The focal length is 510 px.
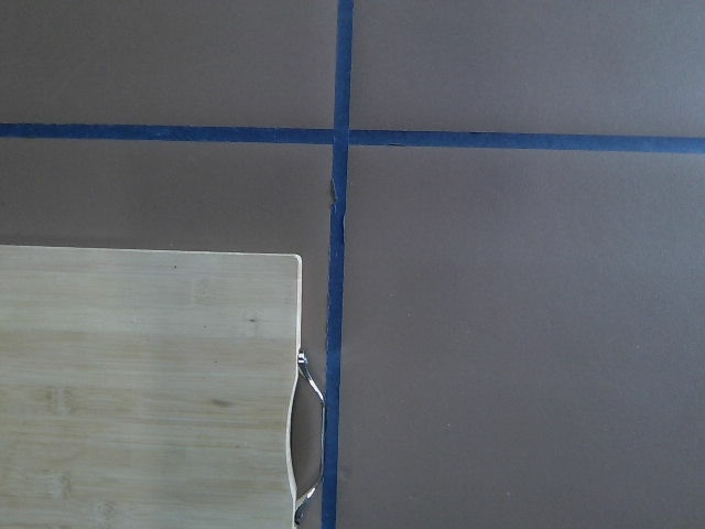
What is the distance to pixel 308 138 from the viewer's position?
345 millimetres

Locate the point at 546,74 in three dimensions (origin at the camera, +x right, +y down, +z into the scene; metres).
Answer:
(0.129, -0.126, 0.340)

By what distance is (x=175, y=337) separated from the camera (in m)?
0.34

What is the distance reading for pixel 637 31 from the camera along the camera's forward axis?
33.7 cm

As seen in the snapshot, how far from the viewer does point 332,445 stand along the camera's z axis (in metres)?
0.35

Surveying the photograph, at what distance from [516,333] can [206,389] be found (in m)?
0.21

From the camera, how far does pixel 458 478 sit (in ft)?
1.15

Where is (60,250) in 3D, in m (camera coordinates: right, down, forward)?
(-0.196, -0.008, 0.340)

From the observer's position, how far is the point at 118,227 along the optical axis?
350 mm

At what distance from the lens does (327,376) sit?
0.35 metres

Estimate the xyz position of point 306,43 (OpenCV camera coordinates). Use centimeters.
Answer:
(-3.2, -14.8, 34.3)

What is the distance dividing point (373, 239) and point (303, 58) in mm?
131

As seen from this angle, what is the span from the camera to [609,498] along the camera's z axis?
1.139 feet

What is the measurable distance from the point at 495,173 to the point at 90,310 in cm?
28.5

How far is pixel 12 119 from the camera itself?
1.148 ft

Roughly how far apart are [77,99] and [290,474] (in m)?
0.29

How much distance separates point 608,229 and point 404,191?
139 millimetres

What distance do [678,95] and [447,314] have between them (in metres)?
0.21
